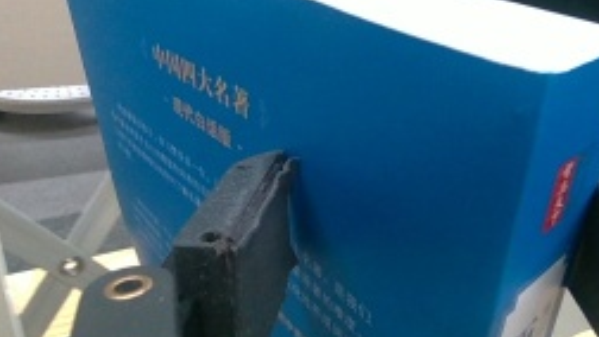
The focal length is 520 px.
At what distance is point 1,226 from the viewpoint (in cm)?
20.8

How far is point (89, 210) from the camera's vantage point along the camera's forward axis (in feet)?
0.75

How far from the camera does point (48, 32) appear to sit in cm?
128.2

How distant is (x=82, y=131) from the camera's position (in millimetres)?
1837

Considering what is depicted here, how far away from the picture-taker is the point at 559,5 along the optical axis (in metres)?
1.31

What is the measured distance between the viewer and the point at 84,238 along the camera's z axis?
9.12 inches

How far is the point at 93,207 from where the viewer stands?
22.8cm

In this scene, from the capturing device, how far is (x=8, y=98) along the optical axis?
5.747ft

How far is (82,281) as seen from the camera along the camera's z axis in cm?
23.8
